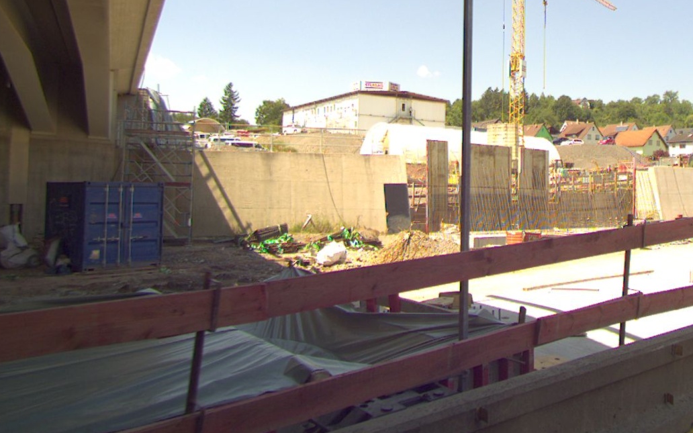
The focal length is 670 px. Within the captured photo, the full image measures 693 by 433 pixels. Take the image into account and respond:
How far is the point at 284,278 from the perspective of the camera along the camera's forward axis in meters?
19.6

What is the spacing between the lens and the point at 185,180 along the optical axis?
3067 centimetres

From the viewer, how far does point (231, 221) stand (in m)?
30.9

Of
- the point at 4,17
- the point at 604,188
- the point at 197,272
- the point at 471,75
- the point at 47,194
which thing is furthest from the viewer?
the point at 604,188

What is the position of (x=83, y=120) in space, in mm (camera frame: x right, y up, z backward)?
(-10416, 3787, -28454)

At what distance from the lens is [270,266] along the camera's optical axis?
22808 millimetres

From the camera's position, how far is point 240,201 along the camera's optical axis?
1227 inches

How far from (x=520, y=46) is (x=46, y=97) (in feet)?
143

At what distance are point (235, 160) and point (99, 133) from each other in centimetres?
575

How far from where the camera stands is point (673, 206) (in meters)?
46.2

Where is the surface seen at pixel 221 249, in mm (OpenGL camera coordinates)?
(-4532, -1138, -26159)

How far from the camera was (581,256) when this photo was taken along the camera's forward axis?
22172 millimetres

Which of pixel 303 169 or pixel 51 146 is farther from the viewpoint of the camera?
pixel 303 169

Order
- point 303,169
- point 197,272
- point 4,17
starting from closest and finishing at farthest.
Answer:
point 4,17 < point 197,272 < point 303,169

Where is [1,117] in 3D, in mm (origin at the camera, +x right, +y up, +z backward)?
(-12750, 3643, -26913)

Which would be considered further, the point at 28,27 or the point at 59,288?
the point at 28,27

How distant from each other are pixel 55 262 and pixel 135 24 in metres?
7.29

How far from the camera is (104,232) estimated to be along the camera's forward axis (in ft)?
70.4

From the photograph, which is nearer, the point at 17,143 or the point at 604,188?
the point at 17,143

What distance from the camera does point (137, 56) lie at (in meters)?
26.6

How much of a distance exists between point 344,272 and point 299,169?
490 inches

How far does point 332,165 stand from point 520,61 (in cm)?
3387

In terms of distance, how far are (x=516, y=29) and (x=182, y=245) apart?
4306 cm
